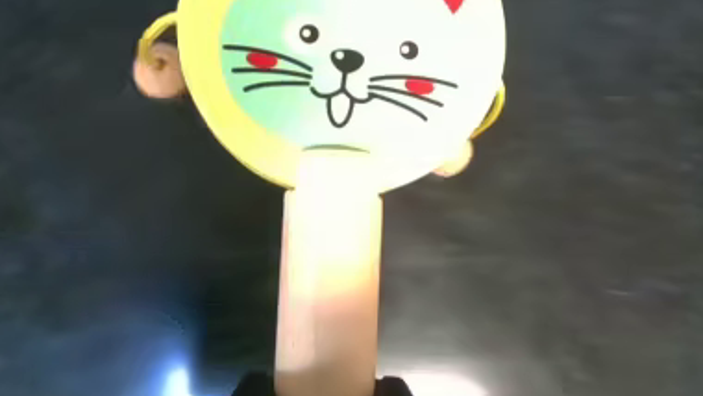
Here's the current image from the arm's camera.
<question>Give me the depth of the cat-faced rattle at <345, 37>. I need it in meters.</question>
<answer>The z-distance from the camera to the cat-faced rattle at <345, 37> is 0.087 m.</answer>
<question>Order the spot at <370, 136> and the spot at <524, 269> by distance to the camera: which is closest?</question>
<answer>In the depth comparison of the spot at <370, 136> and the spot at <524, 269>, the closer one is the spot at <370, 136>.</answer>
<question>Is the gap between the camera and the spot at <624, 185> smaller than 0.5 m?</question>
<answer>yes</answer>
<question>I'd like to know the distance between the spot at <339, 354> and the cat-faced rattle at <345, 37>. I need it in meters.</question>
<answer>Straight-line distance, the spot at <339, 354> to the cat-faced rattle at <345, 37>: 0.045 m.</answer>
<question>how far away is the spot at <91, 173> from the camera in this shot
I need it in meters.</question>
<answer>The depth of the spot at <91, 173> is 0.194 m.</answer>
